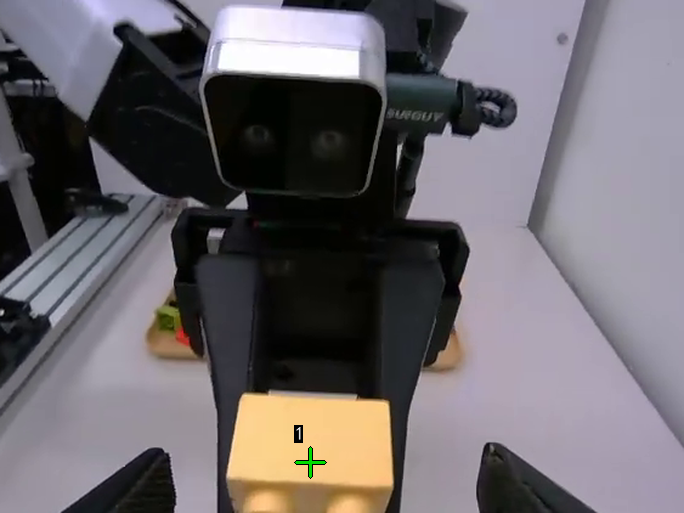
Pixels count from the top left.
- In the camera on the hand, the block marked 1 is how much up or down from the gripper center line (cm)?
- Up: 0.4 centimetres
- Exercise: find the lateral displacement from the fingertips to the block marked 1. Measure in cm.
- Left: 0.3 centimetres
